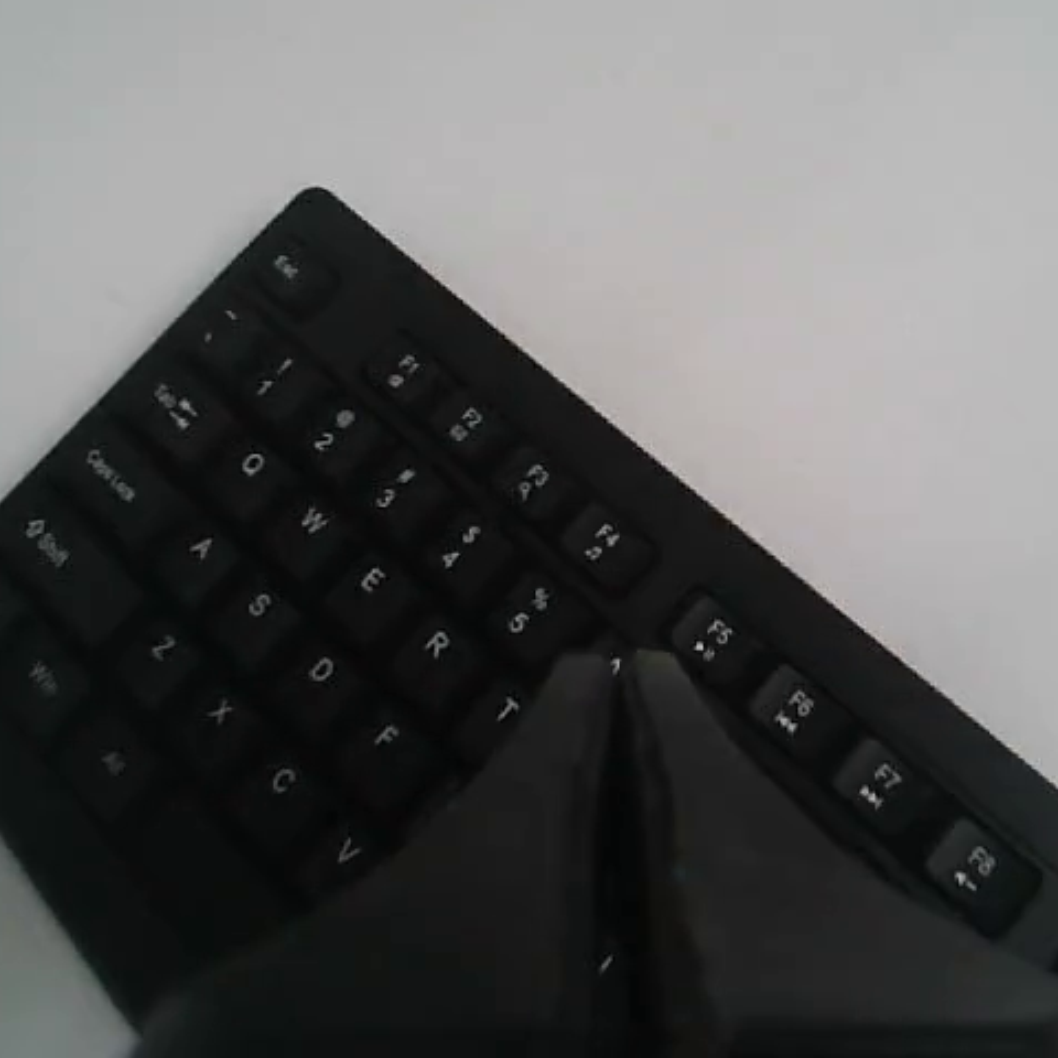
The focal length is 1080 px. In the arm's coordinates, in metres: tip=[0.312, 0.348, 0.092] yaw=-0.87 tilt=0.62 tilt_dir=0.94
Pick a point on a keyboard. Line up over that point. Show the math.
Keyboard: at (245, 629)
Going straight down, the gripper lands at: (677, 777)
Gap right in the picture ≈ -0.084 m
Gap up in the picture ≈ 0.028 m
Picture right, in the arm's axes = (cos(yaw), sin(yaw)) = (cos(-0.87), sin(-0.87)) = (0.645, -0.764)
Picture up, in the arm's axes = (-sin(yaw), cos(yaw)) = (0.764, 0.645)
Move = gap right × picture right + gap up × picture up = -0.084 × (0.645, -0.764) + 0.028 × (0.764, 0.645) = (-0.033, 0.082) m
Goal = tip + move = (0.312, 0.348) + (-0.033, 0.082) = (0.279, 0.430) m
Distance to move = √((-0.033)² + 0.082²) = 0.088 m
Lined up before the move (within 0.02 m)? 0.088 ≥ 0.02, so no
